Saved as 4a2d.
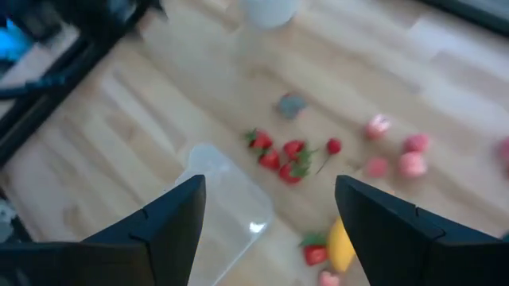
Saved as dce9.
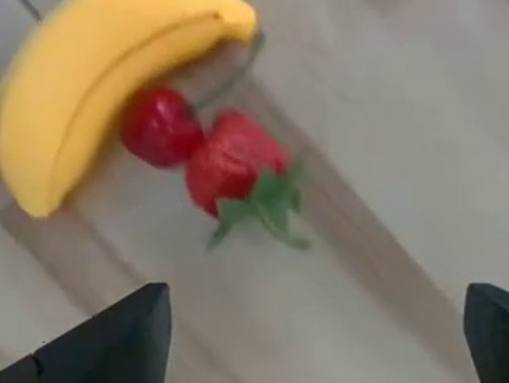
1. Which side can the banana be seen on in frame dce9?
left
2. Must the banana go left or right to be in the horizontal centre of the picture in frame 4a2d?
left
